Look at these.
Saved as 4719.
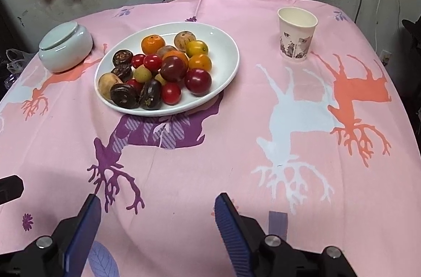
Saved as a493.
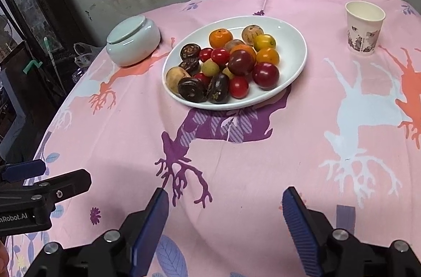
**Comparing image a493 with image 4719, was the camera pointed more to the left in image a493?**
Yes.

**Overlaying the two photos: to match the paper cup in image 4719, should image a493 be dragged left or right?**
Left.

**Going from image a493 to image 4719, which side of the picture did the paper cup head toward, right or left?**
Left.

